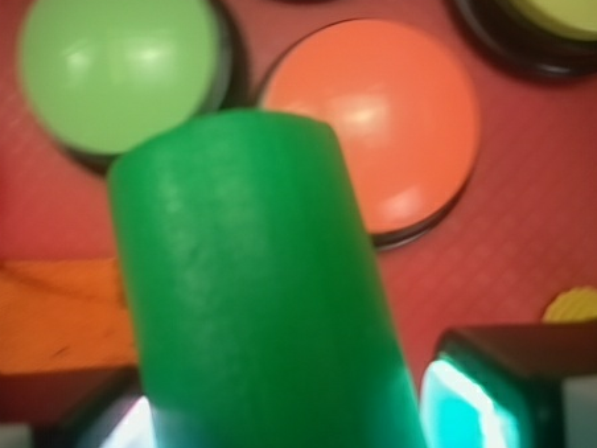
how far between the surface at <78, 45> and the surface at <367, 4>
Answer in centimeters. 11.2 cm
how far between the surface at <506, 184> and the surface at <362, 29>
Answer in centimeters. 8.7 cm
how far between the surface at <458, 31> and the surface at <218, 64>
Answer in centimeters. 10.0 cm
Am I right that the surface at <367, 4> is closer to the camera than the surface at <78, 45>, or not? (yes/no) no
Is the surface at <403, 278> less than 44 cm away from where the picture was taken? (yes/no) yes
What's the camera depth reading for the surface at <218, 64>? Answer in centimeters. 15.1 cm
